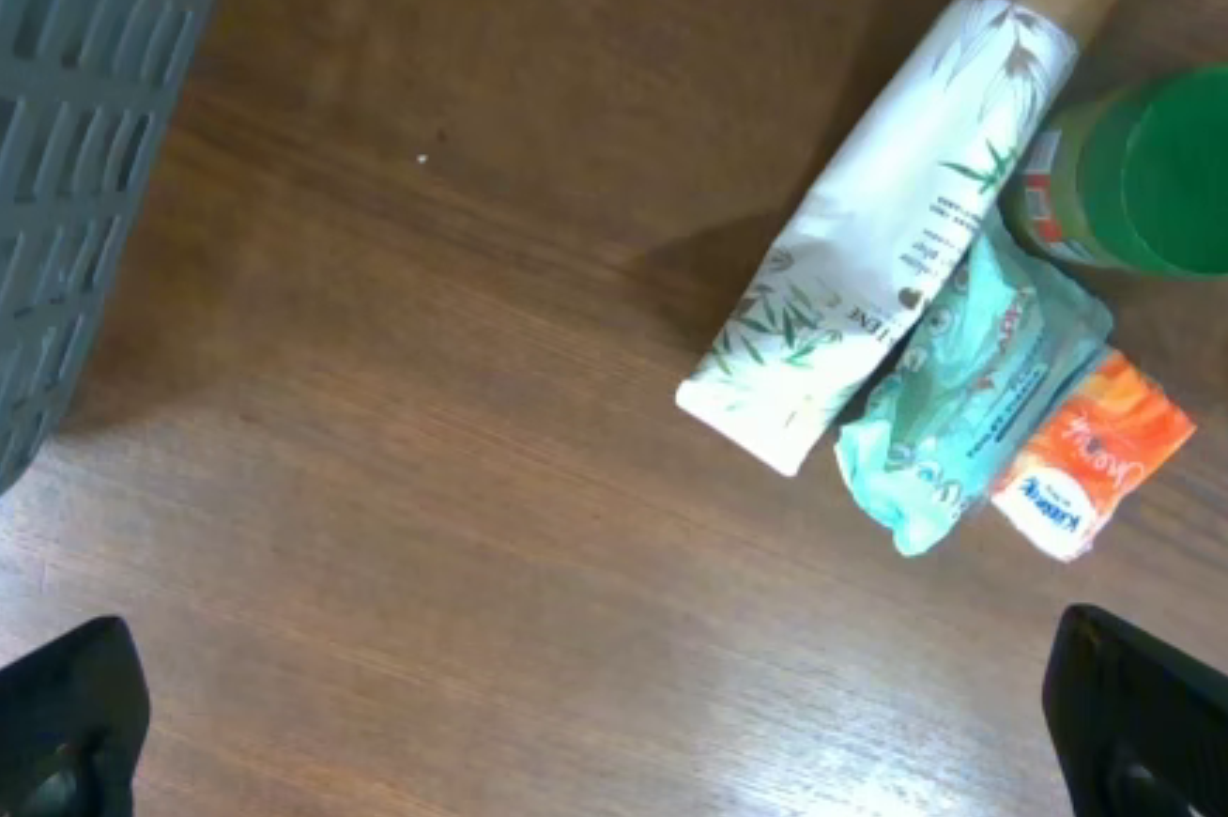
- Please work out how wide the blue-green packet at column 1009, row 336 is.
A: 3.8 cm
B: 2.6 cm
C: 1.7 cm
D: 5.7 cm
- D
- Quick question, how long is the blue-green packet at column 1009, row 336?
A: 11.8 cm
B: 5.9 cm
- A
- The blue-green packet at column 1009, row 336 — depth?
A: 56.1 cm
B: 32.9 cm
C: 19.3 cm
D: 95.7 cm
- B
